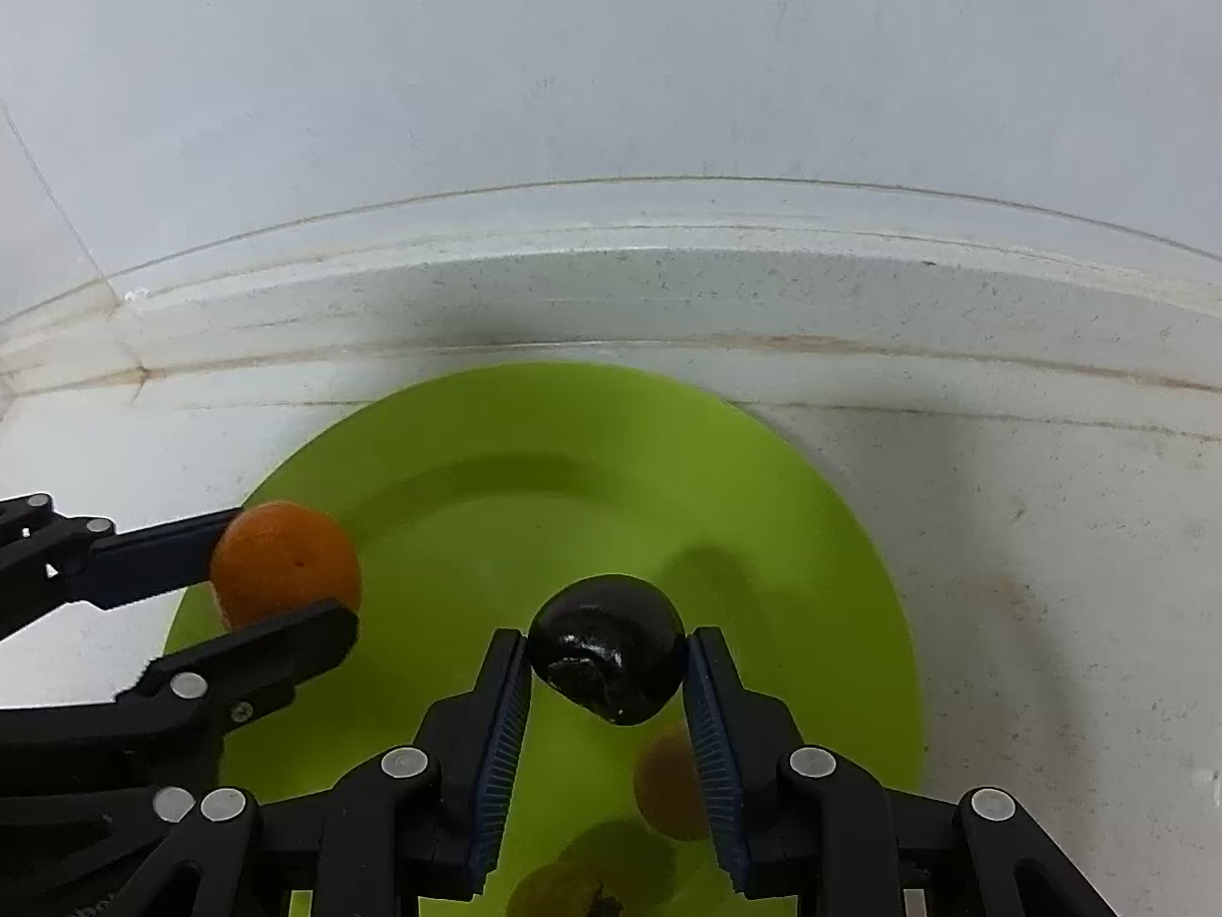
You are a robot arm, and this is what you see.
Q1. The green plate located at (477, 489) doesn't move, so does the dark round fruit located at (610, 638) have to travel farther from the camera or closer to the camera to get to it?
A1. farther

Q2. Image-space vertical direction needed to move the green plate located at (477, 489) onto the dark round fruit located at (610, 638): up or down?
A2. down

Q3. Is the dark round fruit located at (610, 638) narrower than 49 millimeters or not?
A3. yes

